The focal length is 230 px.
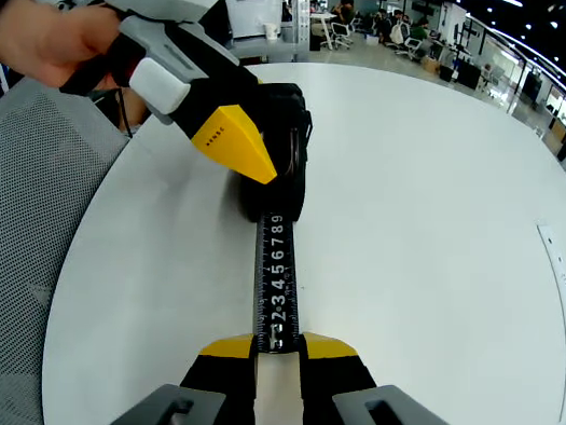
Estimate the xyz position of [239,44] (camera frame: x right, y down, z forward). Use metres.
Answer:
(-0.185, -0.778, 0.837)

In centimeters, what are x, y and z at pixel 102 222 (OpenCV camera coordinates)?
(-17.7, 0.7, 17.5)

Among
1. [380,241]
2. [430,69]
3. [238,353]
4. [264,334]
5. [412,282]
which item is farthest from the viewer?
[430,69]

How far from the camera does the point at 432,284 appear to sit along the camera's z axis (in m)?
0.13

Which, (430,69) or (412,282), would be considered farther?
(430,69)

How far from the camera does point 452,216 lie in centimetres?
16.9

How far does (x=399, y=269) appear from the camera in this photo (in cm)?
14.2

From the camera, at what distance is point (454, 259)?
143 millimetres

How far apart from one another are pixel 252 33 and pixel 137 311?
4.103 ft

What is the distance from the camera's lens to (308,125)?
0.467 feet

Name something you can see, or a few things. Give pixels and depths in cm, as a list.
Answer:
- case [279,146]: 13.6 cm

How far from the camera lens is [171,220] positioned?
17.3cm

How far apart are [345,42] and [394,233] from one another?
188.53 inches

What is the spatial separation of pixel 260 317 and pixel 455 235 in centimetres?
17.1

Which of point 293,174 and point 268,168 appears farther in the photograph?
point 293,174

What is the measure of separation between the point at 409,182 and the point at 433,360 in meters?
0.15

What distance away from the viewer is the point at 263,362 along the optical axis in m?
0.11

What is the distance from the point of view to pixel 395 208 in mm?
175
